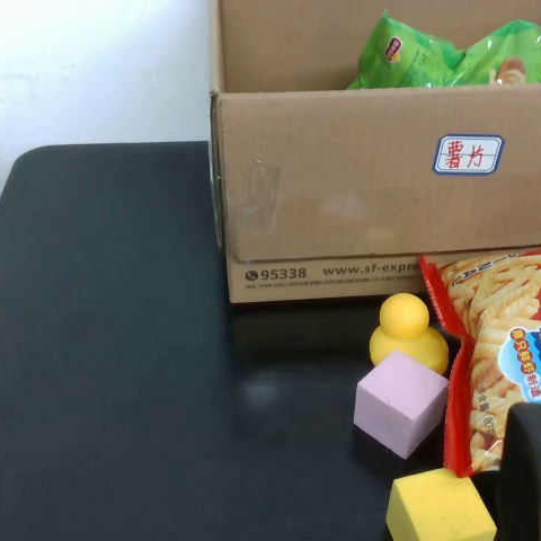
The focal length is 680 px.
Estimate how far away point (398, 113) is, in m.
0.377
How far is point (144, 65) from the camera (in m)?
0.604
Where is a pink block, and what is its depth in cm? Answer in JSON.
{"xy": [402, 400], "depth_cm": 36.4}
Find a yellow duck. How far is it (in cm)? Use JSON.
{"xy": [407, 329], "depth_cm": 40.9}
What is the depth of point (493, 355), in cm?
34.8
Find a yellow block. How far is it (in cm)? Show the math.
Position in the image: (438, 507)
Opposite edges: (388, 504), (485, 504)
Span in pixels = 485 - 388 = 97 px
Actual span ≈ 4.5 cm
Depth = focal length × actual span / span in pixels = 680 × 4.5 / 97 = 31.5 cm
